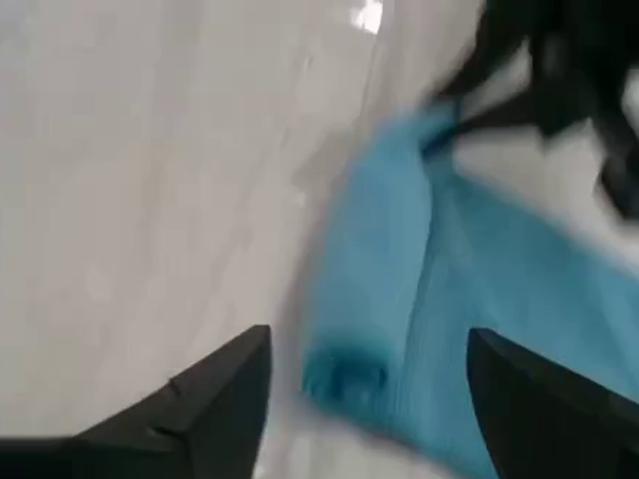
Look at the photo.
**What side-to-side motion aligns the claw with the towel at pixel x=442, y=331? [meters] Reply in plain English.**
0.039 m to the right to line up with the towel at pixel x=442, y=331.

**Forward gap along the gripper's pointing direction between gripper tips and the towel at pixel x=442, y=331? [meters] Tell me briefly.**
It's 0.083 m.

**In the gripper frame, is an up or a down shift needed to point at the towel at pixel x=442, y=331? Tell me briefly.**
It's down.

